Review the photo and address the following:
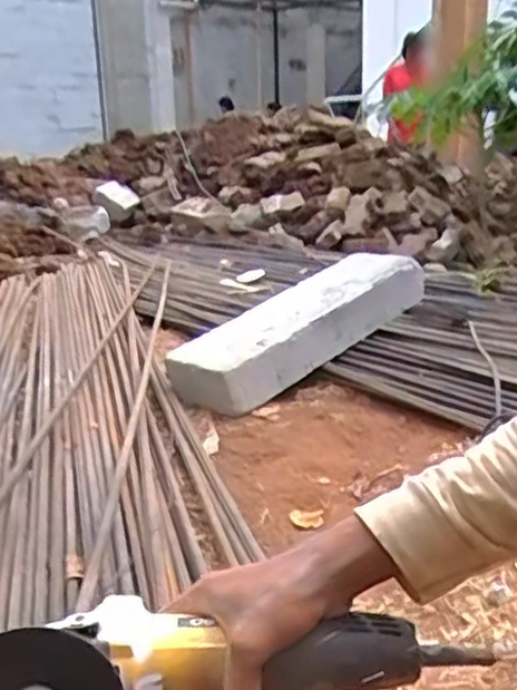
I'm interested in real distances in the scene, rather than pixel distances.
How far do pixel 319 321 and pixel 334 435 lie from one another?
11.56 inches

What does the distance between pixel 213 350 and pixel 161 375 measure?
0.23 meters

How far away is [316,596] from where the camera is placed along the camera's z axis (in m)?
0.48

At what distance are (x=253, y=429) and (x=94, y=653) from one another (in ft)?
2.85

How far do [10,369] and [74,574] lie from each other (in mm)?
978

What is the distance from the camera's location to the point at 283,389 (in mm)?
1471

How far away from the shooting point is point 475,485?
0.48m

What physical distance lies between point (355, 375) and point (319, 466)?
392 mm

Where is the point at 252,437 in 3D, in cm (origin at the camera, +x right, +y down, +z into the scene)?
(-1.0, 15.9, 129.6)

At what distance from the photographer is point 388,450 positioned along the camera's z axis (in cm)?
123.2

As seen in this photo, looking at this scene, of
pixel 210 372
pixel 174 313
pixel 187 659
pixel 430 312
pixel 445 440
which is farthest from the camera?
pixel 174 313

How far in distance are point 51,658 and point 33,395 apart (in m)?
1.08

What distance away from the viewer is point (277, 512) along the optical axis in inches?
40.67

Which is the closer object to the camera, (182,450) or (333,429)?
(182,450)

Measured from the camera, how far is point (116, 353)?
5.400 feet

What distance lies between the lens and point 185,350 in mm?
1437

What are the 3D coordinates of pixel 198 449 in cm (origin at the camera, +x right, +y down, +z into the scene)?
(-9.5, 16.7, 120.6)

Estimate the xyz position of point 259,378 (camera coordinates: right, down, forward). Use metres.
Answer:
(0.001, 0.063, 1.433)

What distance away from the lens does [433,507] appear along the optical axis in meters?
0.48

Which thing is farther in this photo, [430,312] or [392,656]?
[430,312]

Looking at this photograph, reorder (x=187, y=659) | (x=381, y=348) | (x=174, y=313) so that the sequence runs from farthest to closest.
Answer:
(x=174, y=313) > (x=381, y=348) > (x=187, y=659)

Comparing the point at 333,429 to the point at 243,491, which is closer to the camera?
the point at 243,491

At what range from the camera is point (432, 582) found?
0.50m
